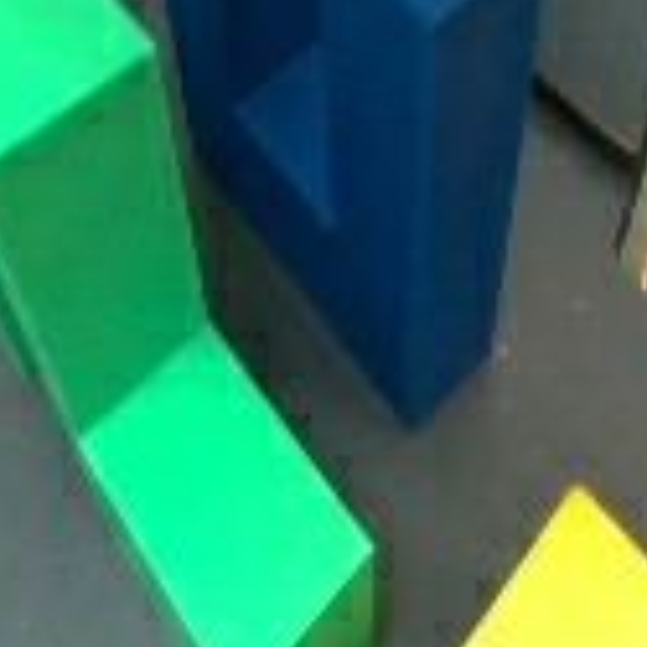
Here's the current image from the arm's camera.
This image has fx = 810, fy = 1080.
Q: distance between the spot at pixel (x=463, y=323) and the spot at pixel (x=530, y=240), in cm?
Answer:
5.1
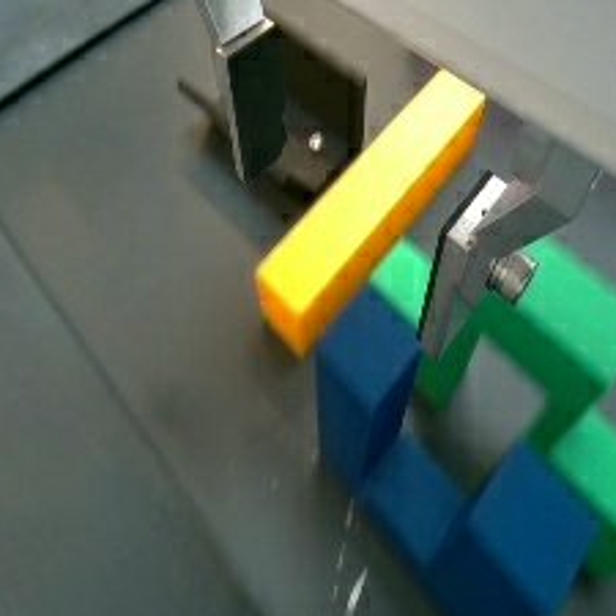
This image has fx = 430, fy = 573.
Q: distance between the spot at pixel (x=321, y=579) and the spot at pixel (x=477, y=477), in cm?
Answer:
9.7
